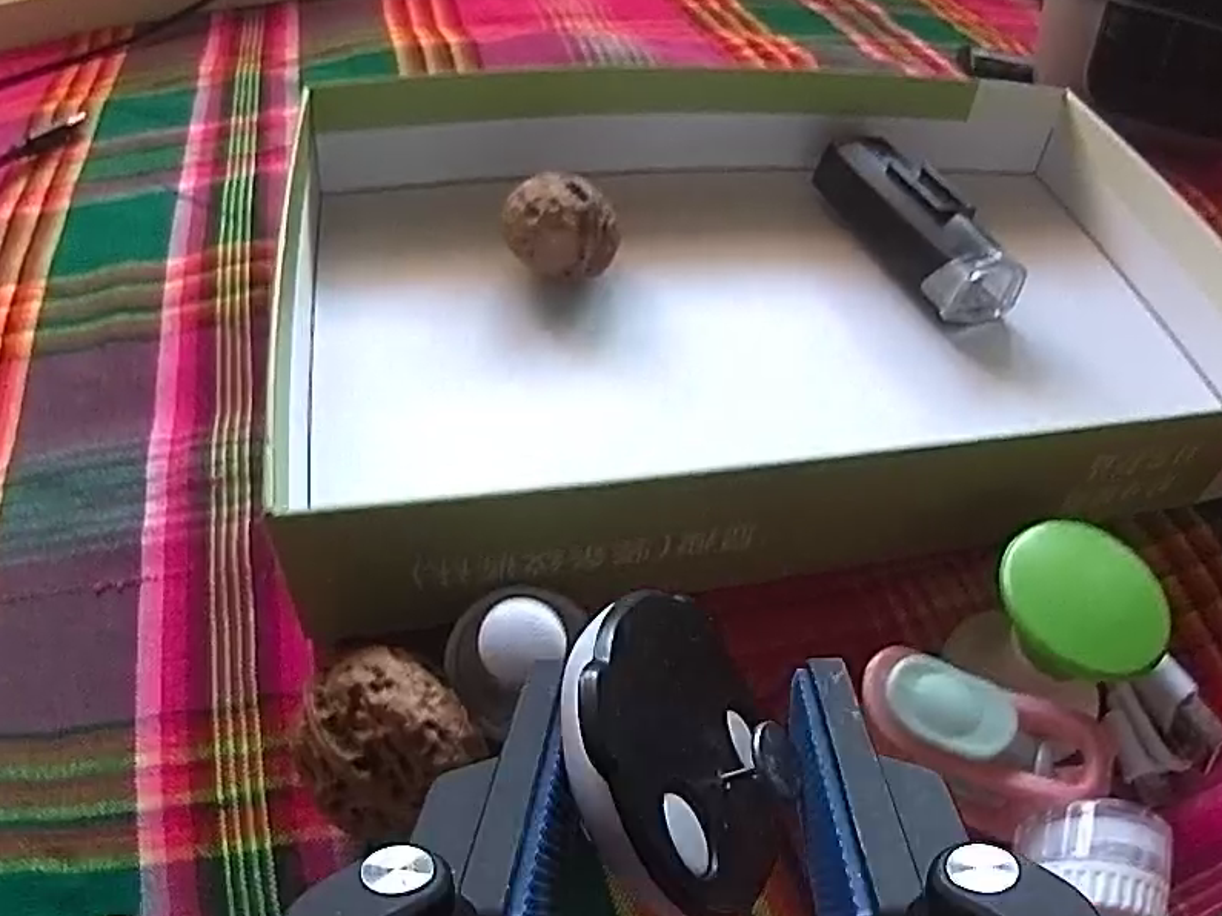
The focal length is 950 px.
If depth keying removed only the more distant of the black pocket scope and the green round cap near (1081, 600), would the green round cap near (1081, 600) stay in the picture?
yes
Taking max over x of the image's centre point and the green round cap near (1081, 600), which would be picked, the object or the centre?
the object
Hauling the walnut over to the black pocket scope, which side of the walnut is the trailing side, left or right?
left
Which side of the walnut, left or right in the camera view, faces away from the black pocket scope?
left
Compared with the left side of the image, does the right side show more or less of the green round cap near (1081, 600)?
more
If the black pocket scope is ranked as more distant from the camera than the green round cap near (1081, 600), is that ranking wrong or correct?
correct
